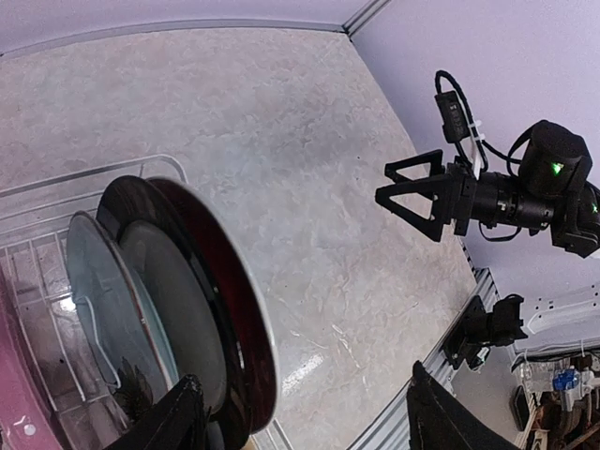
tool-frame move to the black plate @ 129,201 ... 4.4 in to the left / 0.6 in up / 4.8 in forward
